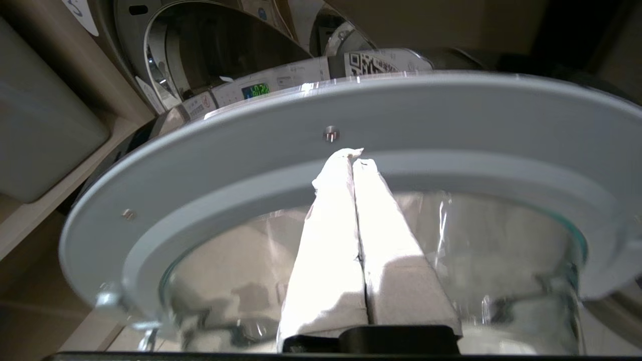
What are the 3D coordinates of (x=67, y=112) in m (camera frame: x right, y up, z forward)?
(-0.629, 0.176, 0.835)

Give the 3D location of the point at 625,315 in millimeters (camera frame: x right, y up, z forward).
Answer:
(473, -205, 503)

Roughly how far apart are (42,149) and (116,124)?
0.172m

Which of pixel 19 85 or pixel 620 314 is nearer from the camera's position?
pixel 620 314

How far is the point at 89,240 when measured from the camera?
0.246 m

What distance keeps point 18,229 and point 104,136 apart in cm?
29.3

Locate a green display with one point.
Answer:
(256, 90)

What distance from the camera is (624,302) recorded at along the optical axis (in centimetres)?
50.1

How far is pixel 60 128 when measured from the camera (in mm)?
825

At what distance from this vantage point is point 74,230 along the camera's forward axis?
0.777 feet

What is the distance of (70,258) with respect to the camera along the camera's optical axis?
25.7 cm

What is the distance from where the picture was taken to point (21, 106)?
2.499ft

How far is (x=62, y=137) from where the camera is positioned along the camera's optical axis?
831mm

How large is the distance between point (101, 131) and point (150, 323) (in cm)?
70.8

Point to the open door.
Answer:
[451, 130]

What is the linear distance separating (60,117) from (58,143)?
6.5cm

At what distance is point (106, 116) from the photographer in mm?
921
